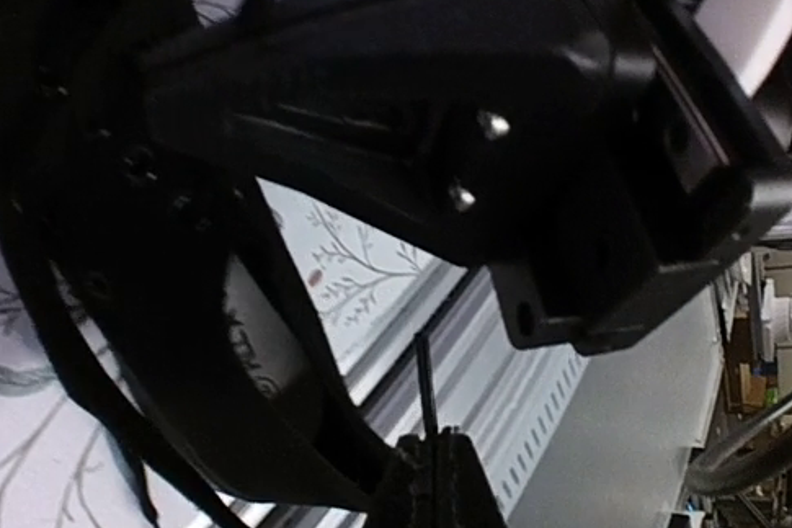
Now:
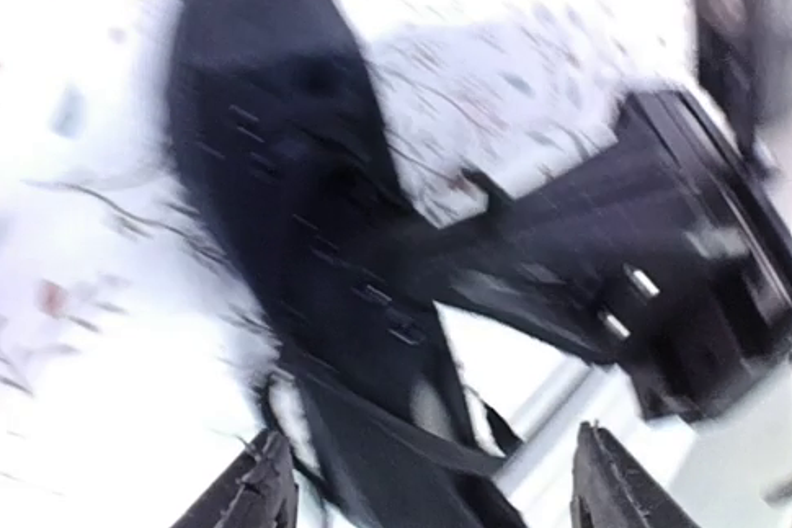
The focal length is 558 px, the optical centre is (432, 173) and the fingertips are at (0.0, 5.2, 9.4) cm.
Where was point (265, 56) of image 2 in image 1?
out of view
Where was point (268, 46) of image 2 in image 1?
out of view
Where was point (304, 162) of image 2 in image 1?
[46, 2]
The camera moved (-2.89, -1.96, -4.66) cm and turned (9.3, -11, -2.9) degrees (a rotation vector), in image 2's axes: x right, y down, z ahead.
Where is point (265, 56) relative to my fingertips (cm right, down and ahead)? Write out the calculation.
Same point in image 1: out of view, so can't triangulate
Depth by eye ≈ 17.7 cm
Right of the camera ≈ -5.6 cm
Down from the camera ≈ -3.9 cm
Offset = (right, down, depth) - fingertips = (-5.6, -3.9, 17.7) - (0.0, 5.2, 9.4) = (-5.6, -9.1, 8.3) cm
If I closed now, would that point be between the fingertips? no
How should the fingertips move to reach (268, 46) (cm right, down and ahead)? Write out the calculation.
Same point in image 1: out of view, so can't triangulate
Depth by eye ≈ 17.8 cm
Right of the camera ≈ -5.5 cm
Down from the camera ≈ -4.2 cm
Offset = (right, down, depth) - fingertips = (-5.5, -4.2, 17.8) - (0.0, 5.2, 9.4) = (-5.5, -9.4, 8.4) cm
If I closed now, would that point be between the fingertips? no
